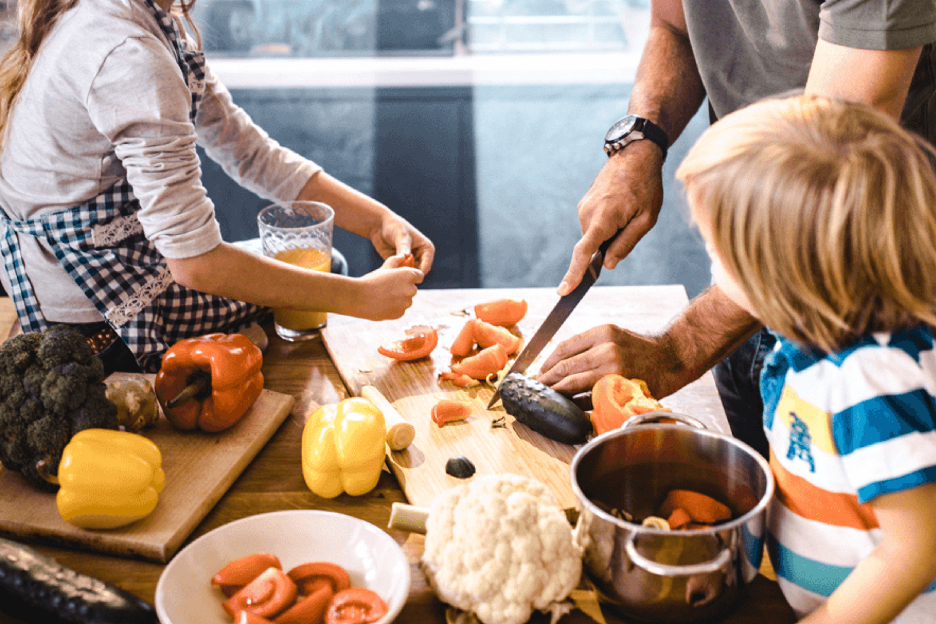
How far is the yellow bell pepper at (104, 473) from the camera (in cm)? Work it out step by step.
Endpoints: (57, 479), (165, 479)
True size ≈ 9.8 cm
Size in pixels = 165 − 57 = 108 px
Focal length ≈ 1100 px
Distance from the camera = focal length × true size ÷ size in pixels = 1100 × 9.8 ÷ 108 = 99.8 cm
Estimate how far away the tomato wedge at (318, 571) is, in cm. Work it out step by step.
Endpoints: (285, 573), (350, 581)
True size ≈ 5.5 cm
Size in pixels = √((350 − 285)² + (581 − 573)²) = 65 px
Distance from the camera = focal length × true size ÷ size in pixels = 1100 × 5.5 ÷ 65 = 93.1 cm
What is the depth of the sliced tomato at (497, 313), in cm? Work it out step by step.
Endpoints: (473, 306), (526, 311)
True size ≈ 6.8 cm
Size in pixels = √((526 − 473)² + (311 − 306)²) = 53 px
Distance from the camera = focal length × true size ÷ size in pixels = 1100 × 6.8 ÷ 53 = 141.1 cm
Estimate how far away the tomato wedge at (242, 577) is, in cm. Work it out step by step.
Endpoints: (213, 585), (271, 553)
True size ≈ 5.5 cm
Size in pixels = √((271 − 213)² + (585 − 553)²) = 66 px
Distance from the camera = focal length × true size ÷ size in pixels = 1100 × 5.5 ÷ 66 = 91.7 cm
